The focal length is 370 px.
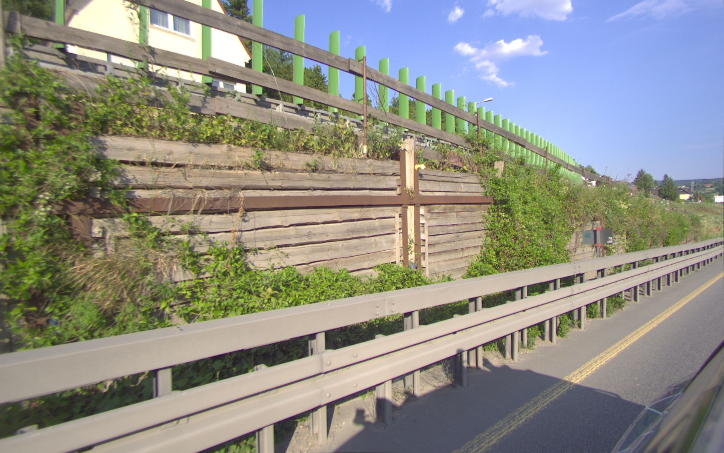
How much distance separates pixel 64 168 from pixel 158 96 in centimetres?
84

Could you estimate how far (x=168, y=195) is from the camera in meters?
2.90

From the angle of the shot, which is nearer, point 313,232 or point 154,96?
point 154,96

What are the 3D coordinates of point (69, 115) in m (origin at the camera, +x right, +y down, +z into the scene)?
(-1.93, -0.69, 2.51)

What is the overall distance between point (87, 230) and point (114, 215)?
195 millimetres

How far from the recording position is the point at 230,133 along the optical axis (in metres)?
3.50

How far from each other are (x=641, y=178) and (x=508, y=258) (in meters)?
12.2

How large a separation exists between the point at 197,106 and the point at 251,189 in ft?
2.69

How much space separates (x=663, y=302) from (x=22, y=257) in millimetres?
9399

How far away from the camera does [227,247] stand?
3146mm

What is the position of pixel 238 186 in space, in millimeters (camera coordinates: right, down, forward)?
(-1038, -302, 3273)

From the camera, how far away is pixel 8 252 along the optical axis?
2243mm

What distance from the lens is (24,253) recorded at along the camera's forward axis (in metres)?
2.36

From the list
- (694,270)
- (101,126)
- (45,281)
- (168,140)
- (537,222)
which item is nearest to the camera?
(45,281)

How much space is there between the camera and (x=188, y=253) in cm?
296

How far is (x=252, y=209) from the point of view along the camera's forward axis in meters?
3.37

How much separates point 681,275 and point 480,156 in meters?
7.94

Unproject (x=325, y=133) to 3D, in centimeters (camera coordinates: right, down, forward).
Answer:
(-34, -91, 400)

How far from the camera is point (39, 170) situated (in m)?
2.32

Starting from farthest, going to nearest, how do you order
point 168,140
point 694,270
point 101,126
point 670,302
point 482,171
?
1. point 694,270
2. point 670,302
3. point 482,171
4. point 168,140
5. point 101,126

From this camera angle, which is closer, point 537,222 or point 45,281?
point 45,281

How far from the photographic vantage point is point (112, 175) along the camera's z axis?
8.75 feet

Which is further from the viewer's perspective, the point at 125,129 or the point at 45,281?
the point at 125,129
